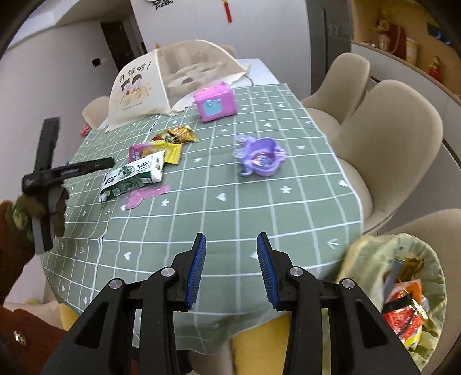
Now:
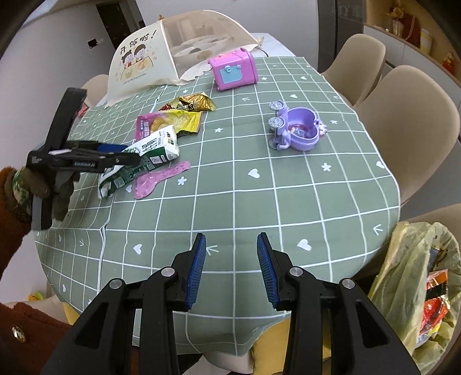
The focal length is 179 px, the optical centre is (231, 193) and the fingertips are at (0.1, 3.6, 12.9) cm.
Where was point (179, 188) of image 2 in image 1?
[162, 209]
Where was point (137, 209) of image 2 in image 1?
[129, 224]
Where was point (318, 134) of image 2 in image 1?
[278, 161]
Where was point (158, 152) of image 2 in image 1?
[146, 175]
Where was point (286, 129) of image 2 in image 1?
[249, 159]
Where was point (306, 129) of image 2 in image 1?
[272, 157]
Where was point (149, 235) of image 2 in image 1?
[136, 245]
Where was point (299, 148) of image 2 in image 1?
[261, 174]
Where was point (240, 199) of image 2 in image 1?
[208, 218]
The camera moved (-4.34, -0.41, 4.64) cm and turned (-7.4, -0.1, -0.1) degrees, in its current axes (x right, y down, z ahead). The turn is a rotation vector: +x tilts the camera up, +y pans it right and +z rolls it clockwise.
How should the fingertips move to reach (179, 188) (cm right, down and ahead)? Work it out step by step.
Match in image 1: (162, 209)
Lens distortion: too large to triangulate
Estimated depth: about 23.6 cm
Right of the camera = (x - centre x) * depth / focal length = (179 - 231) * 23.6 / 179 = -6.9 cm
Down from the camera = (y - centre y) * depth / focal length = (188 - 193) * 23.6 / 179 = -0.7 cm
Offset = (right, down, depth) - fingertips = (-6.9, -0.7, 23.6) - (0.1, 3.6, 12.9) = (-7.0, -4.3, 10.7) cm
Is that point where the fingertips would close? no
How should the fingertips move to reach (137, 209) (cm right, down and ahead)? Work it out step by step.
Match in image 1: (129, 224)
Lens distortion: too large to triangulate
Estimated depth: about 23.2 cm
Right of the camera: about -13.5 cm
Down from the camera: about 2.3 cm
Offset = (right, down, depth) - fingertips = (-13.5, 2.3, 23.2) - (0.1, 3.6, 12.9) = (-13.6, -1.3, 10.3) cm
Is that point where the fingertips would close? no
